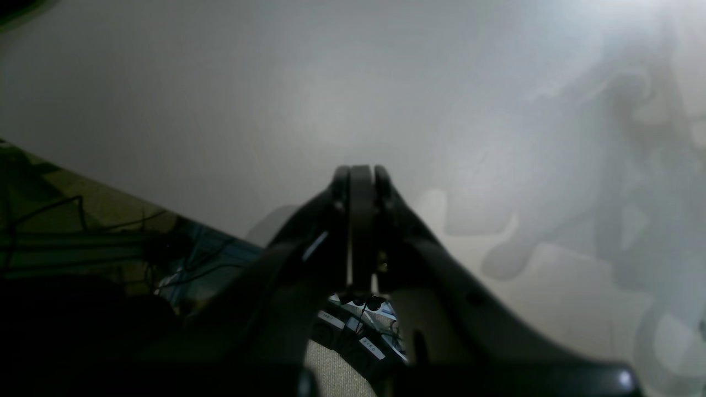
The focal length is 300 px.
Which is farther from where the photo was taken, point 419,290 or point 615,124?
point 615,124

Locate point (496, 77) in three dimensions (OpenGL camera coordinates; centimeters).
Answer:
(8.2, 7.4, -17.9)

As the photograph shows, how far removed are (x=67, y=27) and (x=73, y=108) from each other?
2.25 inches

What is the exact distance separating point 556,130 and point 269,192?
0.17m

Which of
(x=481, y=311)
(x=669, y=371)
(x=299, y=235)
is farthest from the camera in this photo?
(x=669, y=371)

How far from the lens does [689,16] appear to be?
0.18 meters

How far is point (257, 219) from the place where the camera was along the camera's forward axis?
168mm

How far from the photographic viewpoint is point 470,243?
16.5 cm

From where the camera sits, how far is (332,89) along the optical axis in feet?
0.59

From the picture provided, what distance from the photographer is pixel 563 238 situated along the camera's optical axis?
0.544 ft

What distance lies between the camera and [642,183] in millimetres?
170

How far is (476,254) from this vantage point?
165mm

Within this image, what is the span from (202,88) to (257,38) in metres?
0.04

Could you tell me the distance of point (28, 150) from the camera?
17.5 cm

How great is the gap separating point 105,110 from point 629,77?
316 millimetres

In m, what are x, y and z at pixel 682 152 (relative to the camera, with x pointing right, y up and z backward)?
(0.190, 0.029, -0.172)

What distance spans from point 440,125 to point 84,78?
0.22 metres

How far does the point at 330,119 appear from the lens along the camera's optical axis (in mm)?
176

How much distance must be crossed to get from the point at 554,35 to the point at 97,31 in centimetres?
28.6

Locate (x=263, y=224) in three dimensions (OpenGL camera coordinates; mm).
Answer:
(-53, -13, -167)

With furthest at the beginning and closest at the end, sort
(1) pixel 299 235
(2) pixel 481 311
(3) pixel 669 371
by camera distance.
(3) pixel 669 371 → (1) pixel 299 235 → (2) pixel 481 311

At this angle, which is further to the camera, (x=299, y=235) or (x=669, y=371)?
(x=669, y=371)

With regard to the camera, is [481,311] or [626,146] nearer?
[481,311]
